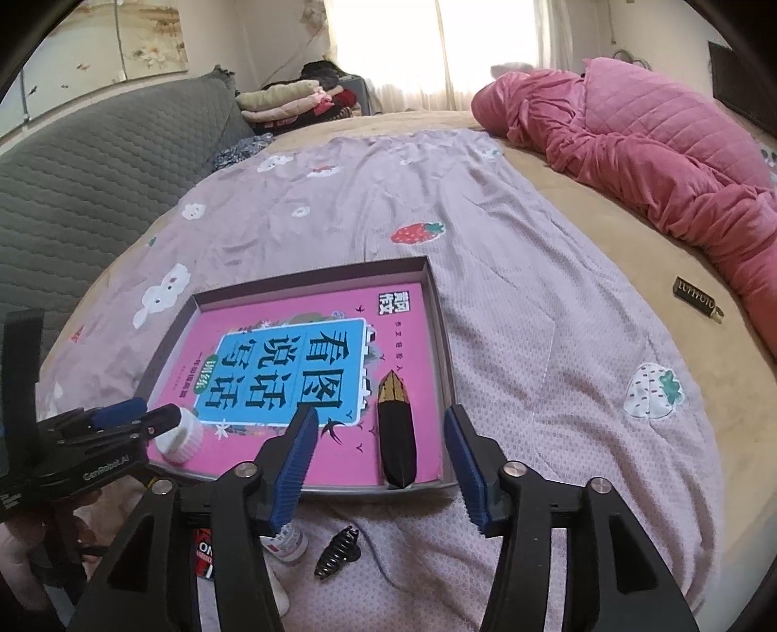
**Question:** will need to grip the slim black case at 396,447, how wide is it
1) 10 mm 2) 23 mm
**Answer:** 2) 23 mm

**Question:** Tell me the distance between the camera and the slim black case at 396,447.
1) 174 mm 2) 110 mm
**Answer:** 1) 174 mm

